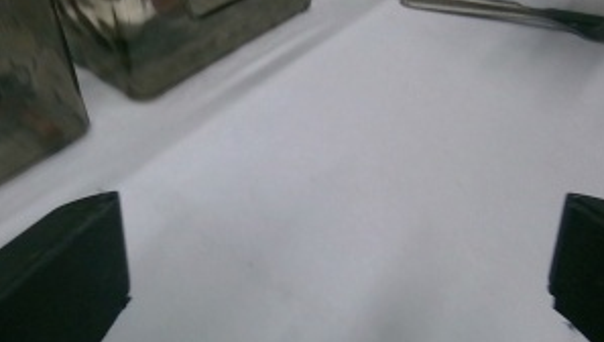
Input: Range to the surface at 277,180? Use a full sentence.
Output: The distance from the camera to the surface at 277,180 is 19.6 centimeters.
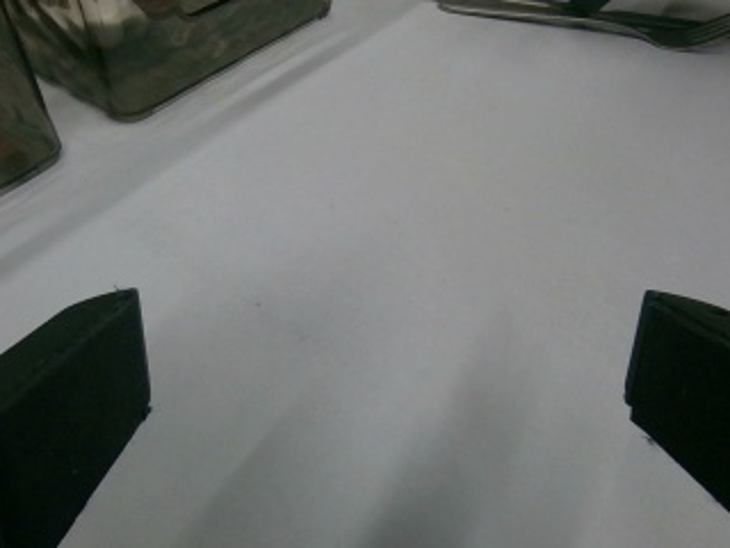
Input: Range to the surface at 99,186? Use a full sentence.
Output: The distance from the camera to the surface at 99,186 is 17.7 centimeters.
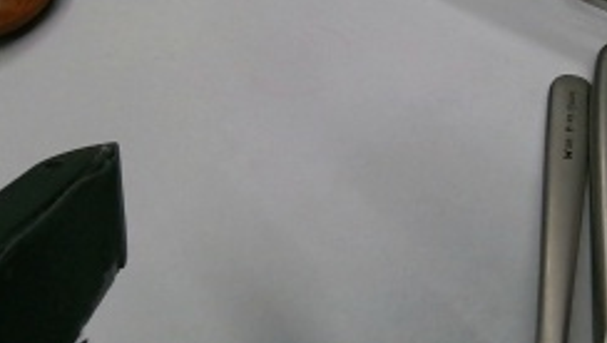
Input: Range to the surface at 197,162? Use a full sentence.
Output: The distance from the camera to the surface at 197,162 is 18.1 centimeters.
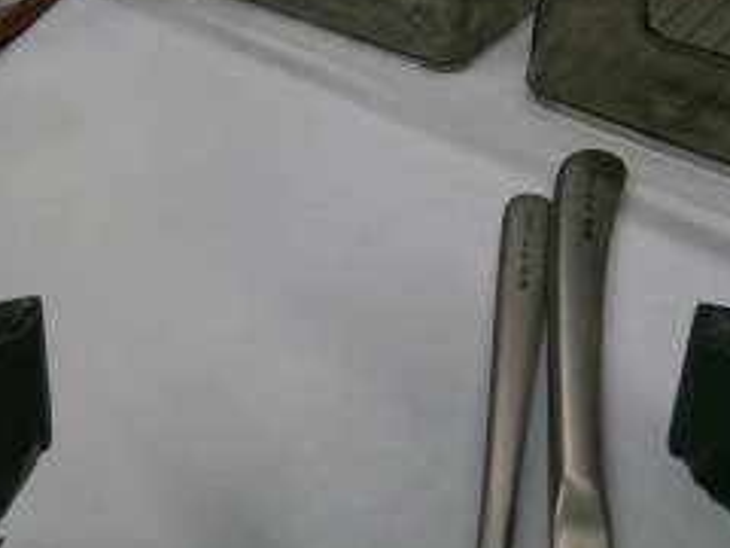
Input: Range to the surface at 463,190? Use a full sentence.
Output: The distance from the camera to the surface at 463,190 is 19.9 centimeters.
